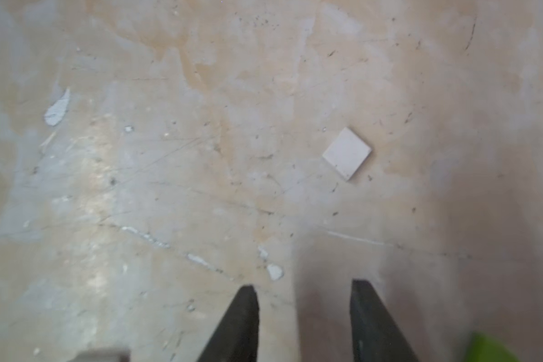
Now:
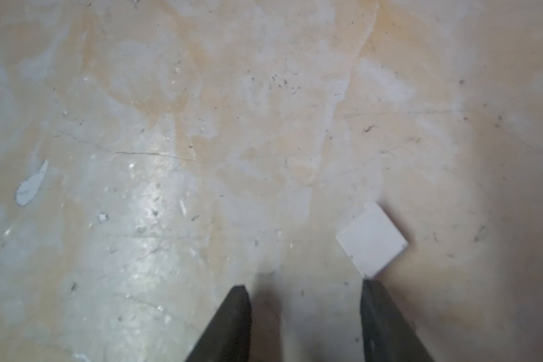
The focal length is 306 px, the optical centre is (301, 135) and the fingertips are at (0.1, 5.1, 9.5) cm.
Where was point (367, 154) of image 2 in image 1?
[331, 71]
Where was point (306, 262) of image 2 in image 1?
[295, 145]
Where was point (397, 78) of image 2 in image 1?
[349, 17]
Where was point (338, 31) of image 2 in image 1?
out of view
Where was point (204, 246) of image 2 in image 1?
[217, 142]
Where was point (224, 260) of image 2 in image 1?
[233, 150]
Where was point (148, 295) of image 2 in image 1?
[177, 181]
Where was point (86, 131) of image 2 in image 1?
[102, 63]
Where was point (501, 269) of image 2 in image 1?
[422, 138]
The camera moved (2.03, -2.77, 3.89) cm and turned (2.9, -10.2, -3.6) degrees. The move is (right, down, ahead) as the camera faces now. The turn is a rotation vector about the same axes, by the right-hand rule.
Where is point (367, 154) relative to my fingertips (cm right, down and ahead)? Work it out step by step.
In image 1: (331, 71)
Lens distortion: small, but non-square pixels can throw off triangulation
Depth by eye ≈ 11.4 cm
Right of the camera = (x - centre x) · depth / focal length = (367 - 301) · 11.4 / 306 = 2.5 cm
Down from the camera = (y - centre y) · depth / focal length = (154 - 135) · 11.4 / 306 = 0.7 cm
Offset = (right, down, depth) - fingertips = (2.5, 0.7, 11.4) - (0.1, 5.1, 9.5) = (2.4, -4.4, 1.9) cm
If I closed now, would that point be between the fingertips? no
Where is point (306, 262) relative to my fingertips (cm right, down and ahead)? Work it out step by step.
In image 1: (295, 145)
Lens distortion: small
Corrected for the turn = (295, 145) rotated by (-2.9, 10.2, 3.6) degrees = (349, 162)
Disparity in y = 162 - 262 = -100 px
Pixels from centre = 162 - 135 = 27 px
Depth = (focal length · move down - pixels from centre · move ahead) / disparity = (306 · (-2.77) - 27 · 3.89) / (-100) = (-847.62 - 105.03) / (-100) = -952.65 / (-100) = 9.5 cm
Right of the camera ≈ 0.2 cm
Down from the camera ≈ 3.7 cm
Offset = (right, down, depth) - fingertips = (0.2, 3.7, 9.5) - (0.1, 5.1, 9.5) = (0.1, -1.4, 0.0) cm
If I closed now, would that point be between the fingertips? maybe
